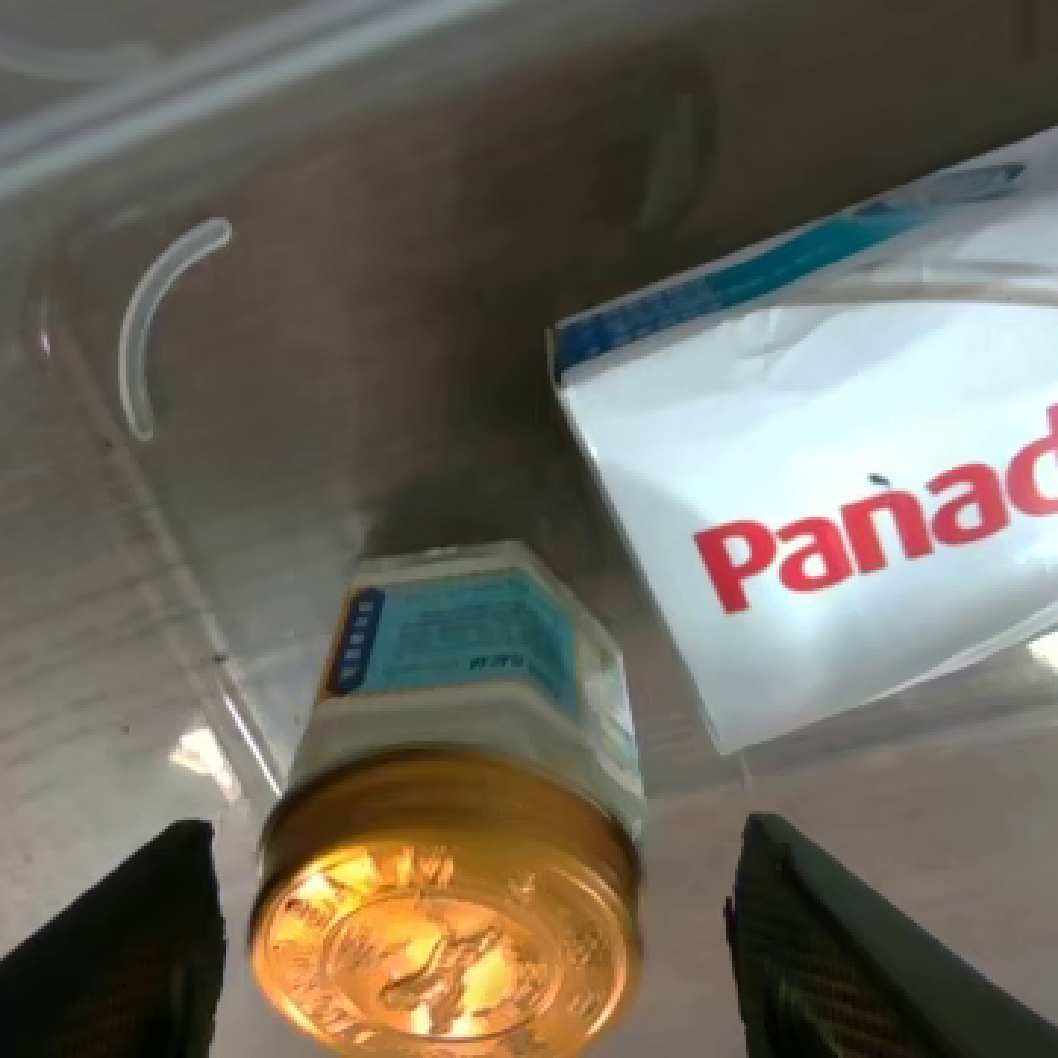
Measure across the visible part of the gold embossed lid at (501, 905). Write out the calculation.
Real span ≈ 3.1 cm
Edge pixels: (257, 905), (633, 905)
Span in pixels = 633 − 257 = 376 px
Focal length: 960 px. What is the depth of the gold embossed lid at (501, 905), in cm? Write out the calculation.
Depth = focal length × real span ÷ span in pixels = 960 × 3.1 ÷ 376 = 7.9 cm
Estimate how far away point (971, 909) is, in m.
0.165
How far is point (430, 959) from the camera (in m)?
0.080
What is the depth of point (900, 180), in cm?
11.2
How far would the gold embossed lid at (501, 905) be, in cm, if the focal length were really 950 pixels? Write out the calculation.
Depth = focal length × real span ÷ span in pixels = 950 × 3.1 ÷ 376 = 7.8 cm
